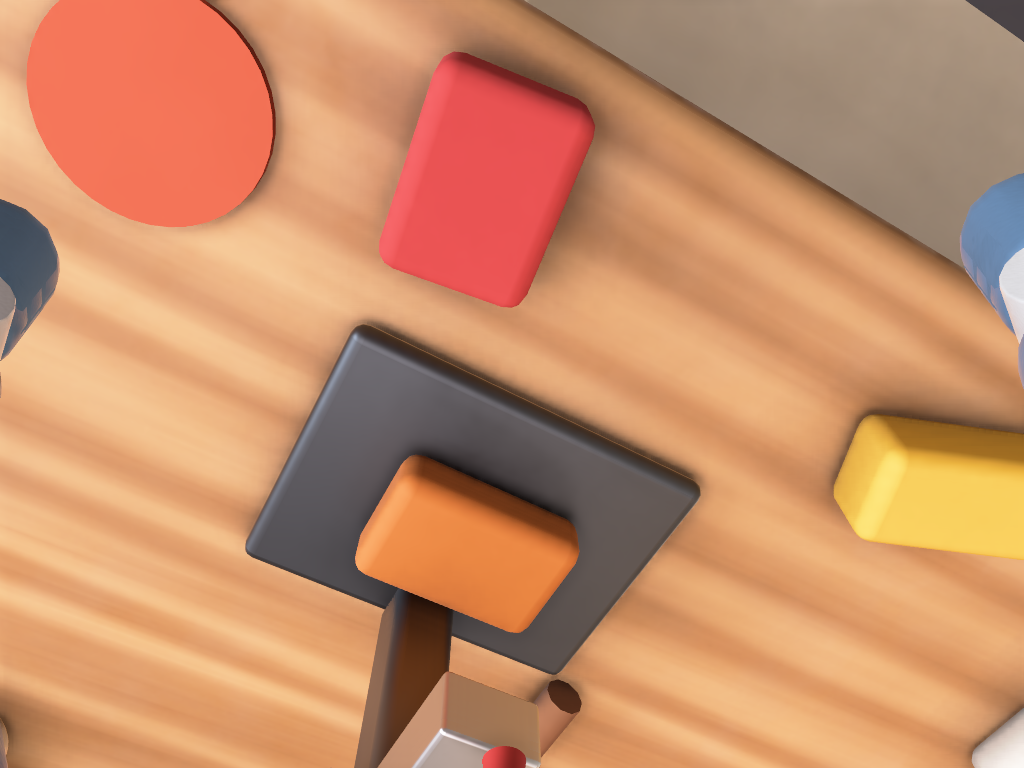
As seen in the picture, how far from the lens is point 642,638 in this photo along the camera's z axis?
444 mm

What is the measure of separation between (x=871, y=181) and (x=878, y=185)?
0.01 metres

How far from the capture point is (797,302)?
1.157ft

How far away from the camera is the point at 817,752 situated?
489mm

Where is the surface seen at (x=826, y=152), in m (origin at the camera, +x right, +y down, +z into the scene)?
(0.396, -0.291, 1.035)

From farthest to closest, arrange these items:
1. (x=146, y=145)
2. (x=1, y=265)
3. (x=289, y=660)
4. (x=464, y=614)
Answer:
1. (x=289, y=660)
2. (x=464, y=614)
3. (x=146, y=145)
4. (x=1, y=265)

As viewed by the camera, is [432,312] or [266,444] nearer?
[432,312]

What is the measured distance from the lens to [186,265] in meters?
0.34

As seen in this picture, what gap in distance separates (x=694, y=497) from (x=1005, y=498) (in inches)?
5.13

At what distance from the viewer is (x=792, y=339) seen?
36.1 centimetres

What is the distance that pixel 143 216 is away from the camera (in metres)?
0.33

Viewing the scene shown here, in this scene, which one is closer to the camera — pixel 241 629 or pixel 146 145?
pixel 146 145

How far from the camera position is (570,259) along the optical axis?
34.3cm

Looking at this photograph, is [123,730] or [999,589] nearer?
[999,589]

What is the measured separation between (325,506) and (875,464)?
0.812 ft

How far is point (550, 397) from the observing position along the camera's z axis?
37.4cm

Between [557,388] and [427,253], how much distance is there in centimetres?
9.9

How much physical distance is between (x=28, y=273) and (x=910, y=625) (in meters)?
0.46

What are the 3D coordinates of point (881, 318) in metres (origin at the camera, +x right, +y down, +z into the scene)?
(0.160, -0.028, 0.357)

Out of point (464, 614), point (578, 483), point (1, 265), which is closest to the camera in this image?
point (1, 265)

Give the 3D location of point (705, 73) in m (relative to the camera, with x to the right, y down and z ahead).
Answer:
(0.233, -0.373, 0.989)

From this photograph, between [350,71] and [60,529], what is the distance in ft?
0.88

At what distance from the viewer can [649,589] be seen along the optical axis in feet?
1.40
